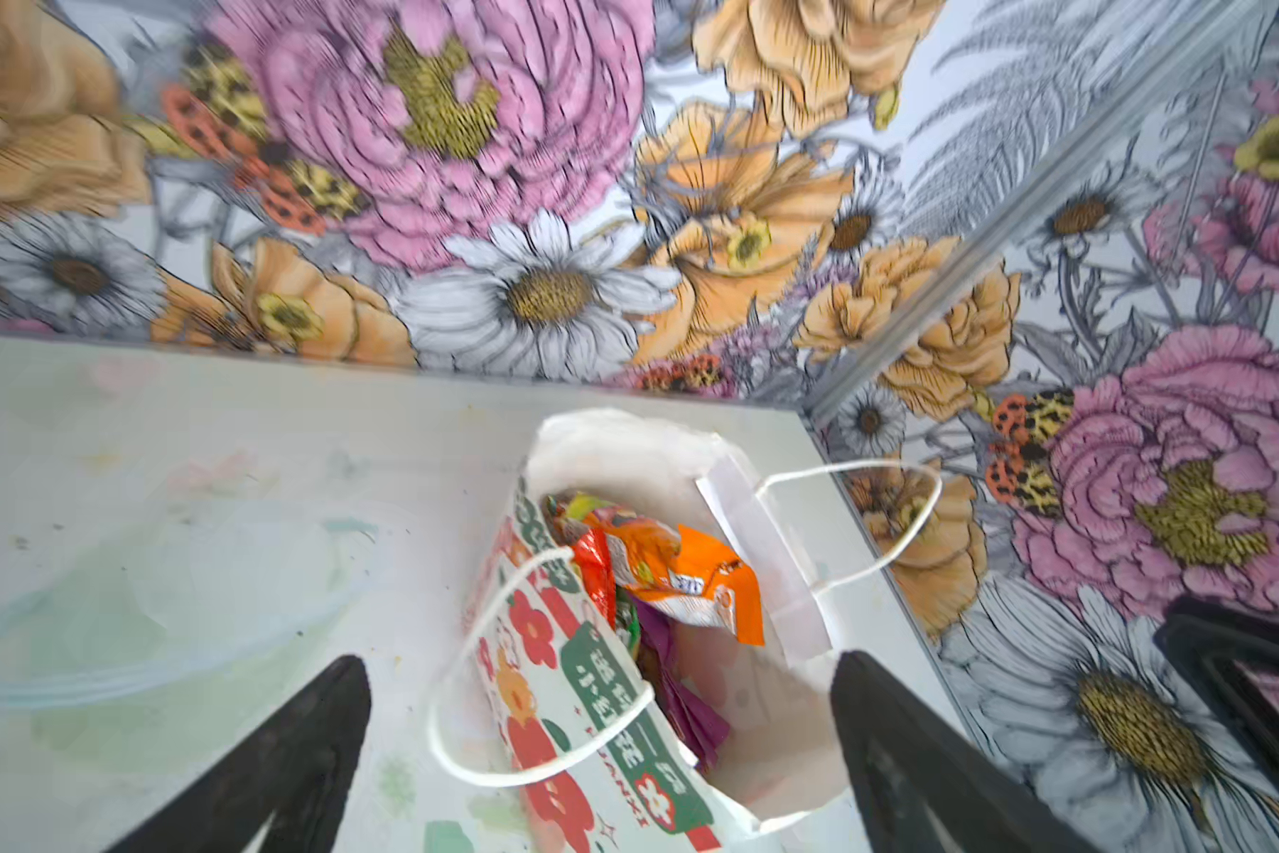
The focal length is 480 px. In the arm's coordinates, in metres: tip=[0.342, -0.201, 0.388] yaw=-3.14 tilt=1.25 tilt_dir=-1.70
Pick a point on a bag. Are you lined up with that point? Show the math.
Bag: pixel (572, 700)
Where the gripper would land if it went straight down: (409, 840)
Offset right in the image ≈ 0.057 m
Offset up in the image ≈ 0.046 m
Image right, in the arm's axes = (cos(yaw), sin(yaw)) = (cos(-3.14), sin(-3.14)) = (-1.000, -0.002)
Image up, in the arm's axes = (-sin(yaw), cos(yaw)) = (0.002, -1.000)
Move = offset right * image right + offset up * image up = 0.057 * (-1.000, -0.002) + 0.046 * (0.002, -1.000) = (-0.057, -0.046) m
Goal = tip + move = (0.342, -0.201) + (-0.057, -0.046) = (0.285, -0.247) m
Distance to move = sqrt((-0.057)^2 + (-0.046)^2) = 0.073 m
Lined up (within 0.02 m)? 0.073 >= 0.02, so no
